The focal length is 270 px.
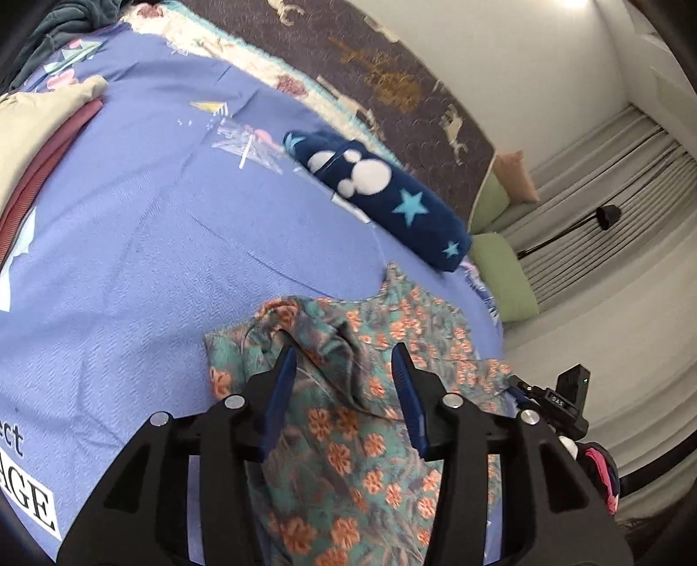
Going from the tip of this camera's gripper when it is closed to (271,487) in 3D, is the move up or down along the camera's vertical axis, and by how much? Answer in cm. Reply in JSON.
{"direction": "down", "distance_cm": 6.1}

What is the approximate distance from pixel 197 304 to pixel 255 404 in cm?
8.6

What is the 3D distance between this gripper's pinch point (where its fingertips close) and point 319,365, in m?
0.03

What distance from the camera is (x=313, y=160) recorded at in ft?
1.25

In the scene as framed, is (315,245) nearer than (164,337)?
No

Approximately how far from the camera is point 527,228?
52.79 inches

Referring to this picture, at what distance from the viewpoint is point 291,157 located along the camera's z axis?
388mm

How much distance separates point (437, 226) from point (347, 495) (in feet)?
1.22

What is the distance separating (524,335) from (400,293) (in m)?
1.30

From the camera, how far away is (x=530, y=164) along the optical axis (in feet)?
4.24

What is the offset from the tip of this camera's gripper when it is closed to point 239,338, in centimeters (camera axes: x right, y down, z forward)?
(-5.5, -0.6, 0.2)

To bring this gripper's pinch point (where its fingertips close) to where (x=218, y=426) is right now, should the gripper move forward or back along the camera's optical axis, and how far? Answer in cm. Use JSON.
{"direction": "back", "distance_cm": 6.8}

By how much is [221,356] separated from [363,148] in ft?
1.32

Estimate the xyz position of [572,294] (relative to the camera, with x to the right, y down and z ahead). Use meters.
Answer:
(1.190, 0.053, 1.038)

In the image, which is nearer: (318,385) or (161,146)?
(318,385)

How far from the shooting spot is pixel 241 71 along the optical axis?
413 mm

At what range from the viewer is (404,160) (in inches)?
34.50

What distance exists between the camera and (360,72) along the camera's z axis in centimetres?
73.8

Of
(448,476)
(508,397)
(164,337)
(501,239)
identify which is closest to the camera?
(448,476)

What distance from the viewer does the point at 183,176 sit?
0.18 meters

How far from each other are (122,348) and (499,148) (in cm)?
168.1

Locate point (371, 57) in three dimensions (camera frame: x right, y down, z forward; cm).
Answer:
(9.7, -83.6, 73.0)

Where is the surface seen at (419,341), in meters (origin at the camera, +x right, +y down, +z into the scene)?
(0.077, 0.059, 0.270)

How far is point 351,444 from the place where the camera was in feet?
0.48

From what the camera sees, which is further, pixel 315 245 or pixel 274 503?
pixel 315 245

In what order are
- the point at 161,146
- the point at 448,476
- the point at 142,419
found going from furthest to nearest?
1. the point at 161,146
2. the point at 142,419
3. the point at 448,476

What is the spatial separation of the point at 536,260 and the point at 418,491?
153.1cm
